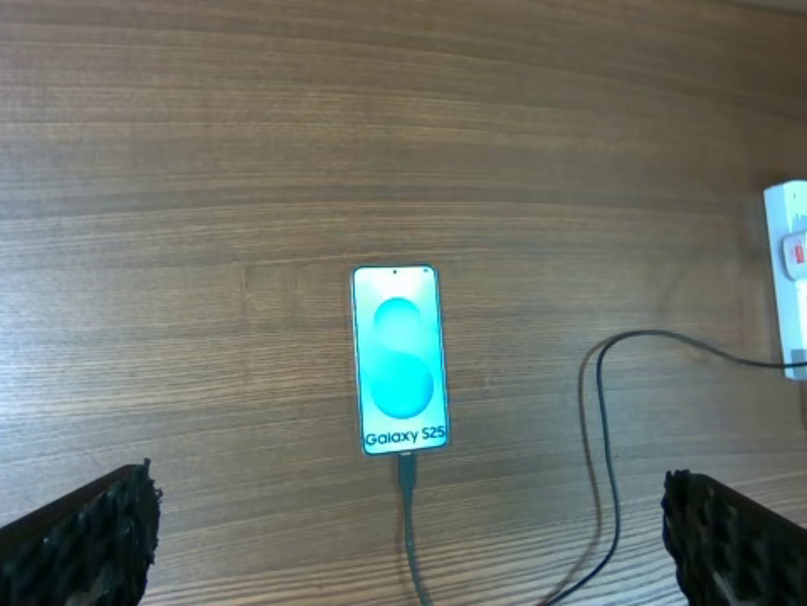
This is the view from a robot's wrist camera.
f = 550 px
Measured from the fingertips, the phone near (395, 292) is 343 mm away.
